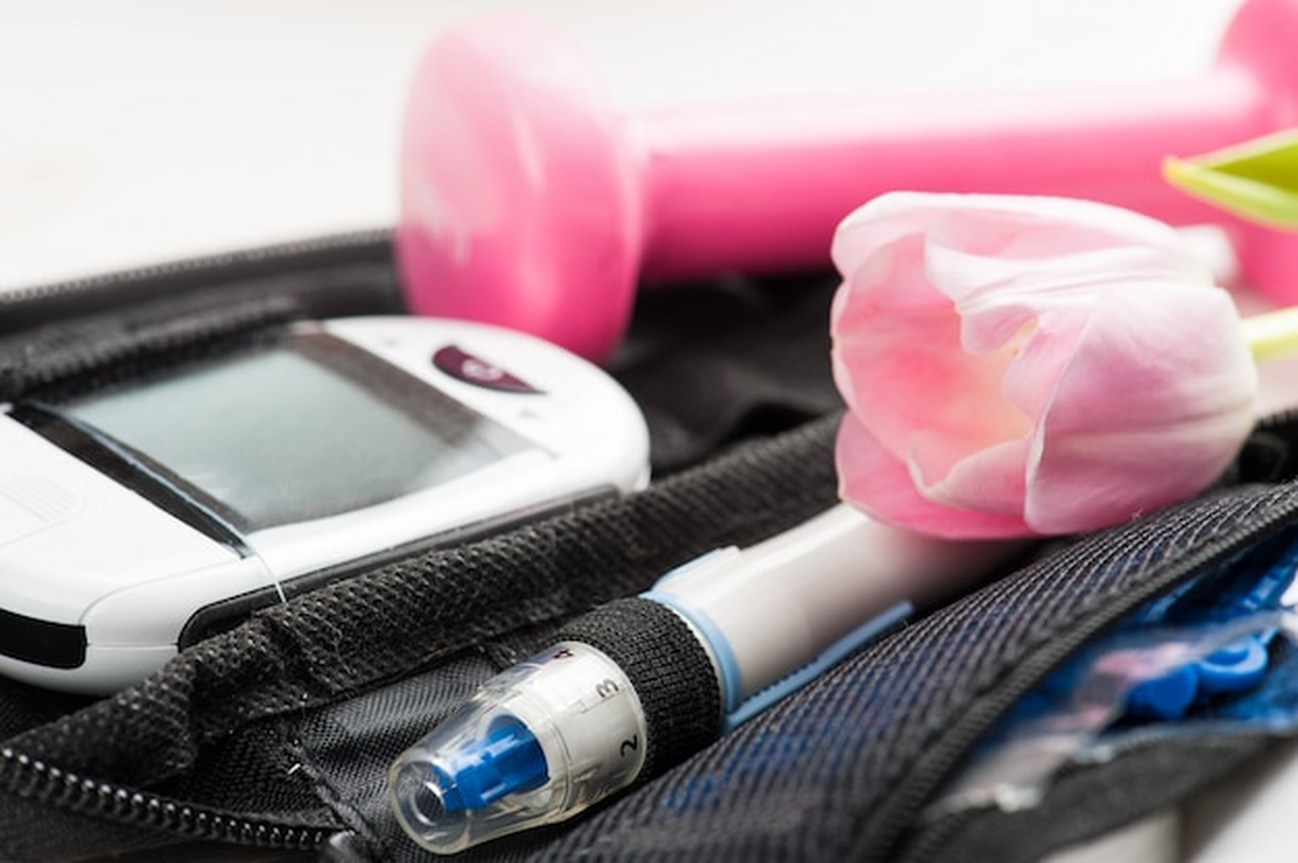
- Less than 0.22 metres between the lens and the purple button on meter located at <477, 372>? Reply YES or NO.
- NO
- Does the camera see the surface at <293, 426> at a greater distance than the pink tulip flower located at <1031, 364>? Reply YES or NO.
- YES
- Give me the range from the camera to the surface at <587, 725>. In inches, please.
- 11.2 inches
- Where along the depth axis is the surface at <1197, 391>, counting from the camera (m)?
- 0.302 metres
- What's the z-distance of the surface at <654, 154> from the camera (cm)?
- 39.0 centimetres
